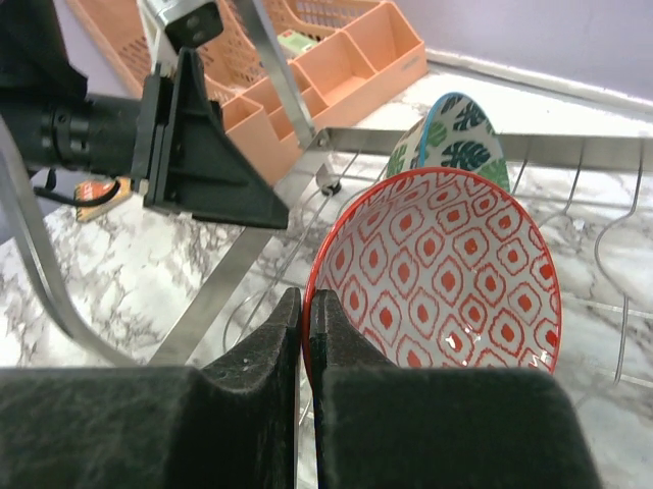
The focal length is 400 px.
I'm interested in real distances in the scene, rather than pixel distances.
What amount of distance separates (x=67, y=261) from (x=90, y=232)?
0.050m

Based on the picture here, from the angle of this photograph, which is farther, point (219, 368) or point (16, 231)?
point (16, 231)

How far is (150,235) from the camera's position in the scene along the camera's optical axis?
50.1cm

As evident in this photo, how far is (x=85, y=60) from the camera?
593 millimetres

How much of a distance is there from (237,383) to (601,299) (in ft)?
0.981

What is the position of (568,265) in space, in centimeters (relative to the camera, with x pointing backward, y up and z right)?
(-30.5, -1.5, 18.4)

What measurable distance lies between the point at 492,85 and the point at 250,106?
0.294 meters

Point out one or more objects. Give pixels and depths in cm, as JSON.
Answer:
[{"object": "leaf-patterned bowl", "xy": [459, 126], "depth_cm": 28.4}, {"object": "small red-patterned bowl", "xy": [439, 276], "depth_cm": 18.4}]

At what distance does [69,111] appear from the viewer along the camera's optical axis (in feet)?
0.838

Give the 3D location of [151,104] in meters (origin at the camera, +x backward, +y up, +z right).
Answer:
(-0.250, 0.089, -0.111)

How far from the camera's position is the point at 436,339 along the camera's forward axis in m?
0.180

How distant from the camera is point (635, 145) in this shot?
27.1cm

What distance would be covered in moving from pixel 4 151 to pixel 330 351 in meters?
0.189

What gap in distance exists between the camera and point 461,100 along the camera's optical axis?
0.263 meters

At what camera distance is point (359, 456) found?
0.031 metres

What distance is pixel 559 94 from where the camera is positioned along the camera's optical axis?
44.4cm

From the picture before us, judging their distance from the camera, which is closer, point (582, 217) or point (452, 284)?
point (452, 284)
